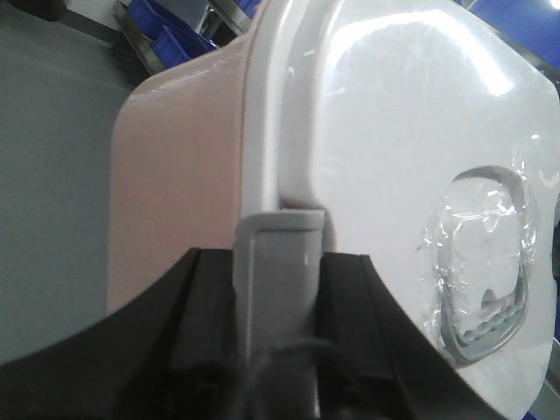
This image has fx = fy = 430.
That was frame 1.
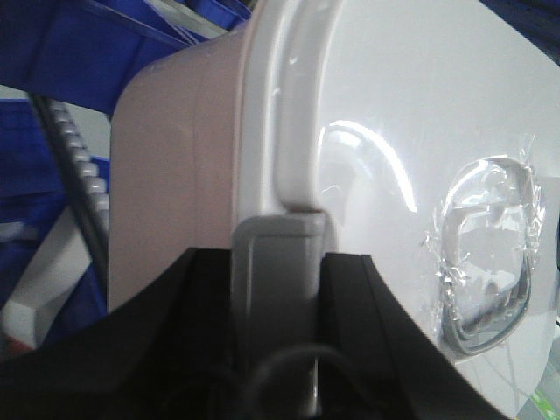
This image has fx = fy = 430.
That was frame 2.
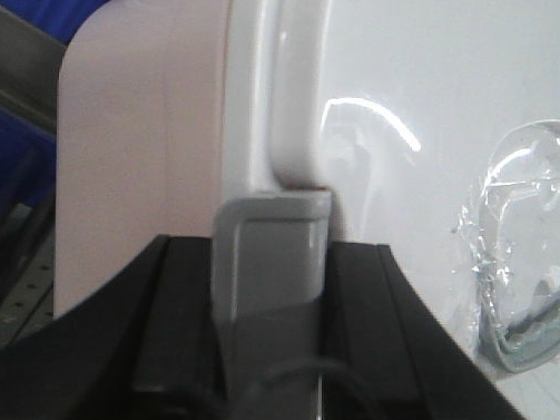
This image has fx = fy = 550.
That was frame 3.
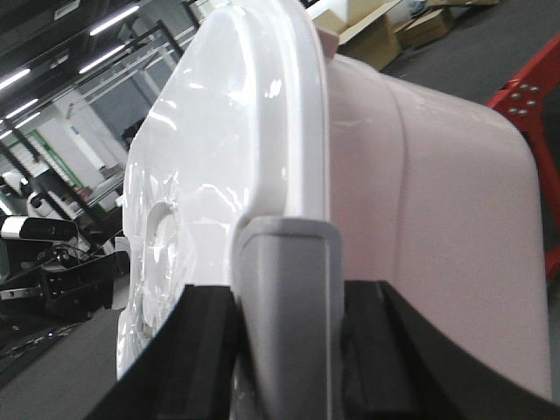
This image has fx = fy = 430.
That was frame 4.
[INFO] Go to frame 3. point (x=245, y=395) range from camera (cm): 10.4
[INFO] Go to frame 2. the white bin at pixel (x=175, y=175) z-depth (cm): 13.9
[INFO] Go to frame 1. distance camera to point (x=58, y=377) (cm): 6.1
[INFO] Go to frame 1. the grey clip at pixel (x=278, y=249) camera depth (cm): 10.5
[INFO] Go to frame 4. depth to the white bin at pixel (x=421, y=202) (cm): 19.6
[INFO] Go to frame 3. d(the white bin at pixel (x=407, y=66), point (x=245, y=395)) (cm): 9.2
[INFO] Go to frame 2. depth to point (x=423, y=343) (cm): 7.7
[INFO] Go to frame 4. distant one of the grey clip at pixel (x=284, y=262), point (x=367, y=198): point (x=367, y=198)
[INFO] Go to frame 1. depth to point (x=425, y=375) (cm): 7.0
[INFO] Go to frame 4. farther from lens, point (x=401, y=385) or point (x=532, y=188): point (x=532, y=188)
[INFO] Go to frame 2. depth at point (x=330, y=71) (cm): 11.8
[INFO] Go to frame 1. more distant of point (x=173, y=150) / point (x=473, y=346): point (x=473, y=346)
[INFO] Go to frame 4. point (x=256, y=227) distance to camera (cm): 11.0
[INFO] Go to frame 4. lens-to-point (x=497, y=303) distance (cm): 23.2
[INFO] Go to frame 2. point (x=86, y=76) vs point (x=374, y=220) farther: point (x=86, y=76)
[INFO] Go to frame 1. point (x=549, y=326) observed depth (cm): 32.5
